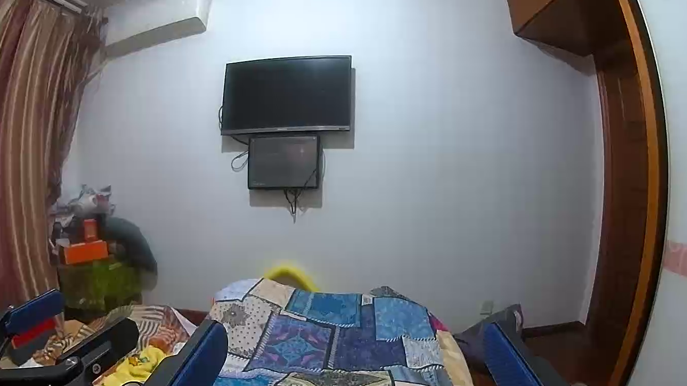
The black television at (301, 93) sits 1532 millimetres from the camera.
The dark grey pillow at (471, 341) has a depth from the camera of 1543 millimetres.
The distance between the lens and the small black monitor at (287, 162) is 1590 millimetres.
